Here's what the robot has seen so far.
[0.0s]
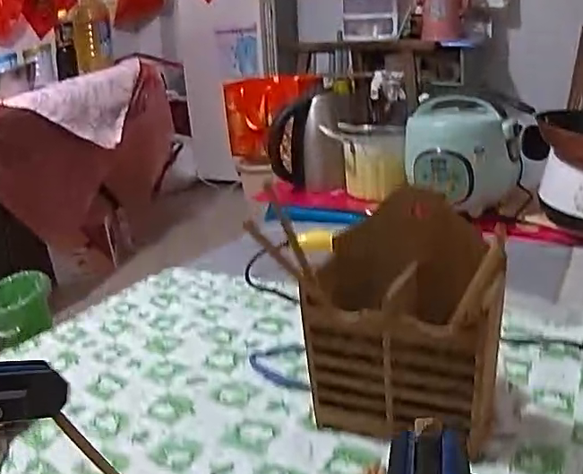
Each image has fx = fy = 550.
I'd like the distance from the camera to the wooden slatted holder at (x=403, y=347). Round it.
0.39 metres.
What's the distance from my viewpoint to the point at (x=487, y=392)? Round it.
0.39 metres.
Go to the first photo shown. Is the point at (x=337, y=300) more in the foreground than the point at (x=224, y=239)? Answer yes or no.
Yes.
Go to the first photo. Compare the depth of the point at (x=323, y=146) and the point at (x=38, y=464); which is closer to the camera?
The point at (x=38, y=464).
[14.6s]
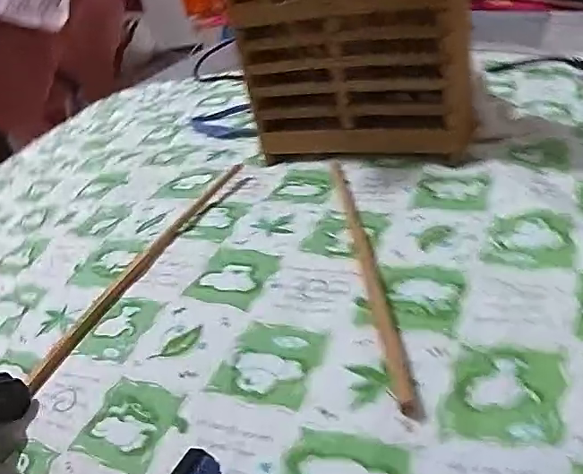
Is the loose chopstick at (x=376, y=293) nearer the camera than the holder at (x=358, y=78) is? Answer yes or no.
Yes.
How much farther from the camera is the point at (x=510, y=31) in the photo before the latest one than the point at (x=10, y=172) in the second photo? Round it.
1.68 metres.
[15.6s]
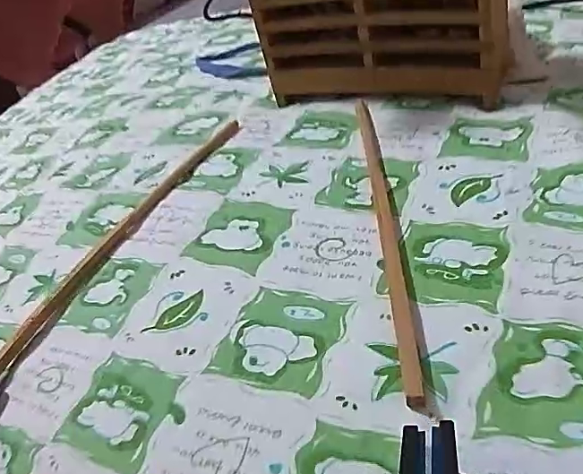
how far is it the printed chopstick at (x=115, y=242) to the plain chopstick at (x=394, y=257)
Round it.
0.15 metres.
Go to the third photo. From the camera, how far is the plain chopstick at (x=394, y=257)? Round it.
0.21 metres.
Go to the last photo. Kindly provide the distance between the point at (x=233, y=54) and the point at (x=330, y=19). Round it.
0.18 metres.
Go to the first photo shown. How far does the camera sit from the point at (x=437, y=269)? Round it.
0.42 metres.
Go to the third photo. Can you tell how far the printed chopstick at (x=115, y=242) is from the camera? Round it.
0.27 metres.
